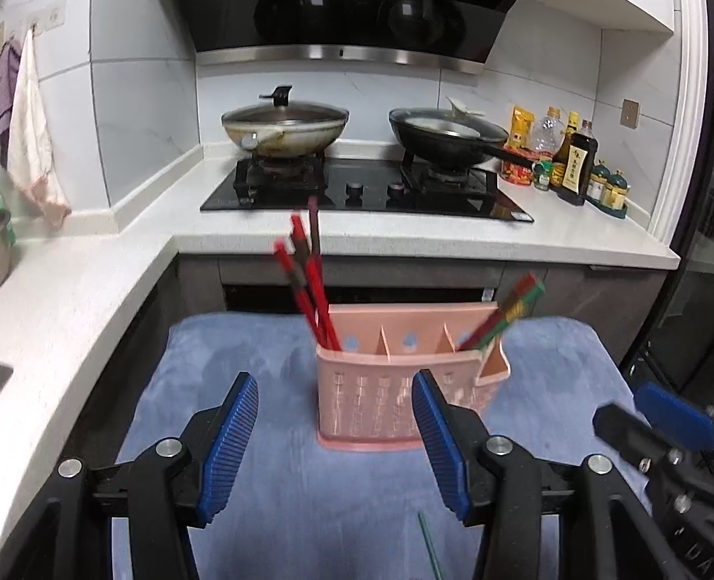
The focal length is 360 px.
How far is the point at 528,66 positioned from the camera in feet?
3.184

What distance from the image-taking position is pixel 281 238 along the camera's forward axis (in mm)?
640

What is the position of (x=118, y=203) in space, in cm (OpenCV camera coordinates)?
(-49.5, -18.1, 61.0)

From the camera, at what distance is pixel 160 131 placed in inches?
30.04

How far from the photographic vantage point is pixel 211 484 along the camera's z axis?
0.067 m

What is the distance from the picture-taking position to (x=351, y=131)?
3.589ft

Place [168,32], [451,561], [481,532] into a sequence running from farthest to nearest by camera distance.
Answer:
1. [168,32]
2. [481,532]
3. [451,561]

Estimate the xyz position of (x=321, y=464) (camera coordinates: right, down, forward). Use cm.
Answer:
(-3.5, 18.3, 34.2)

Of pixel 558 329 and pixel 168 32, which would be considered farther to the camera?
pixel 168 32

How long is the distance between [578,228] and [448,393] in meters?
0.738

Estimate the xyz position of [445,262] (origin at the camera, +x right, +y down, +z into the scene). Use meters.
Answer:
(0.181, -0.055, 0.711)

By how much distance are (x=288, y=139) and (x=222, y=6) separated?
486 mm

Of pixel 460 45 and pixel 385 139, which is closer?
pixel 460 45

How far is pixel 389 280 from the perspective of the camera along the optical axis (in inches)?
28.53

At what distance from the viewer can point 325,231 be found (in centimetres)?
65.3

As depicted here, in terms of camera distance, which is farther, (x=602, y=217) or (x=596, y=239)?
(x=602, y=217)

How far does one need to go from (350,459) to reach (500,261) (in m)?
0.542

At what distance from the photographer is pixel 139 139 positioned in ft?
2.172

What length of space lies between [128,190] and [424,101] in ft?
3.028

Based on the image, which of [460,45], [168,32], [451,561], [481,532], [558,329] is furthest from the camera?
[460,45]

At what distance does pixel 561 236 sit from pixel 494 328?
615 millimetres

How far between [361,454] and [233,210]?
0.566m

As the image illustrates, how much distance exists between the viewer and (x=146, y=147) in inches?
27.66
